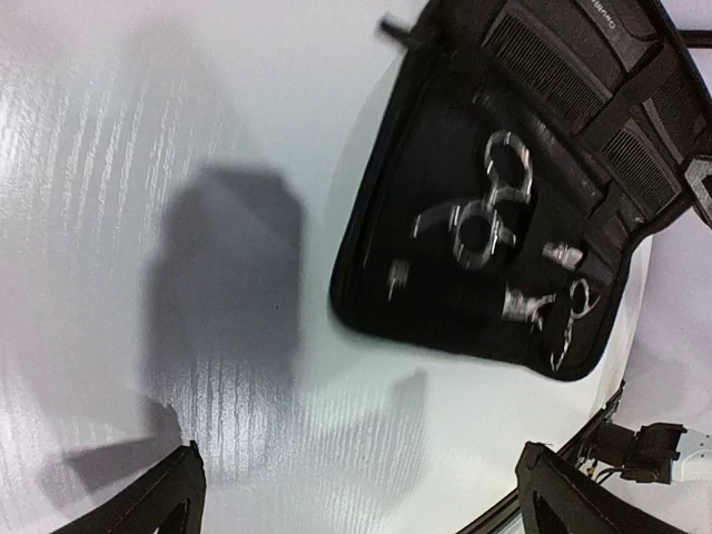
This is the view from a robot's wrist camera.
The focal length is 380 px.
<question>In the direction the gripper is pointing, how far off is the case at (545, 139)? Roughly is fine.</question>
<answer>4 inches</answer>
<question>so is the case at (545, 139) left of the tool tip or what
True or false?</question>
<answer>false</answer>
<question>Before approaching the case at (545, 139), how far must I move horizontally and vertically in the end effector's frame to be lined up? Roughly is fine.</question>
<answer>4 inches to the right and 3 inches up</answer>
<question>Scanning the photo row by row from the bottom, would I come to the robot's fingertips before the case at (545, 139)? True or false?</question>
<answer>true</answer>
